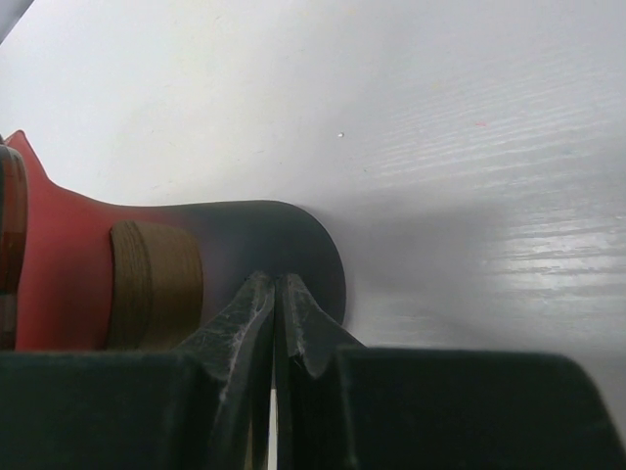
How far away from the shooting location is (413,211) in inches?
6.83

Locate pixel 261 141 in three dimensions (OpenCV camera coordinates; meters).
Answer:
(-0.029, -0.052, 0.231)

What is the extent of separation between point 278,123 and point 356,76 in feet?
0.163

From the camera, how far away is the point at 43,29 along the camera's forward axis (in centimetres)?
49.1

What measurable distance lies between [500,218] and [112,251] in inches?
5.18

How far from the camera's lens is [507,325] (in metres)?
0.148

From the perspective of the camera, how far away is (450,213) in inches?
6.46

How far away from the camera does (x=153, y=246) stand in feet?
0.469

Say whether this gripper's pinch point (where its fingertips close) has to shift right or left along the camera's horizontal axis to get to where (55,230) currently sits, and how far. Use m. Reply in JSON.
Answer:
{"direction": "left", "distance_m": 0.060}

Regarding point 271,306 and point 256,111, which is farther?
point 256,111

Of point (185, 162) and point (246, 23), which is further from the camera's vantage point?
point (185, 162)

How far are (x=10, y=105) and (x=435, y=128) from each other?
2.006 feet

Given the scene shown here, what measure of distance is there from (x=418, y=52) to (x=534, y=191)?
0.250 ft

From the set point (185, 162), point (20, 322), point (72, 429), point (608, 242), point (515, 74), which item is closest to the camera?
point (72, 429)

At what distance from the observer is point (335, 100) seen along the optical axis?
0.667ft

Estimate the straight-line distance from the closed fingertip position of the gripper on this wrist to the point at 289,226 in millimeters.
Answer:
46

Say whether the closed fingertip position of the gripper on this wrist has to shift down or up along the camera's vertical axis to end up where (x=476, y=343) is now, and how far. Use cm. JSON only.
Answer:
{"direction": "down", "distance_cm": 2.1}

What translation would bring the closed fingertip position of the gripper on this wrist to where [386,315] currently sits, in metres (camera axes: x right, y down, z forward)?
(0.043, 0.015, 0.026)

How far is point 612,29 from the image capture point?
139 millimetres

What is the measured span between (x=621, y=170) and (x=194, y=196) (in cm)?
21.4

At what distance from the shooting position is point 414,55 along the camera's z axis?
180 millimetres

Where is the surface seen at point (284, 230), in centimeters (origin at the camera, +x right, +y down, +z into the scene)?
(-1.3, -0.2, 18.5)

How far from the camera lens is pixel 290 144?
0.715 feet

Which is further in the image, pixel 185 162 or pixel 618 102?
pixel 185 162

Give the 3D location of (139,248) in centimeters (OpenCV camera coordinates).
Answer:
(-5.9, 0.4, 13.8)

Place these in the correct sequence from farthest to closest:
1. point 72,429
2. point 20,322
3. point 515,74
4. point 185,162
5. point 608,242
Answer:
point 185,162
point 515,74
point 608,242
point 20,322
point 72,429

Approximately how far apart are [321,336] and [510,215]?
94mm
